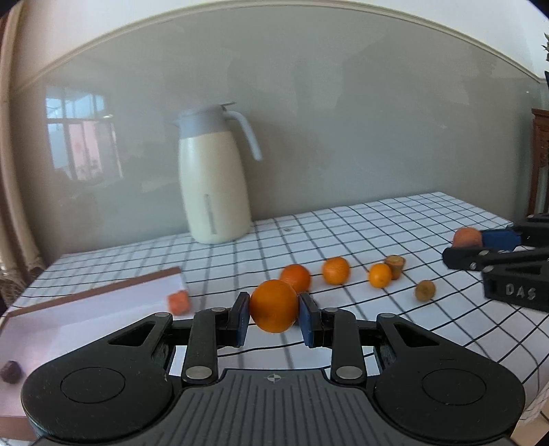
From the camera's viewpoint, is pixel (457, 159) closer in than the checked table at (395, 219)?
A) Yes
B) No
B
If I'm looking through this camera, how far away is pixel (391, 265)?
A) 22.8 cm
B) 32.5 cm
B
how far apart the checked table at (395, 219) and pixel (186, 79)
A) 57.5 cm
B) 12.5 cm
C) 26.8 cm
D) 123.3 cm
A
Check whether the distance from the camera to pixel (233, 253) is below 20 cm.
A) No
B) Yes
A
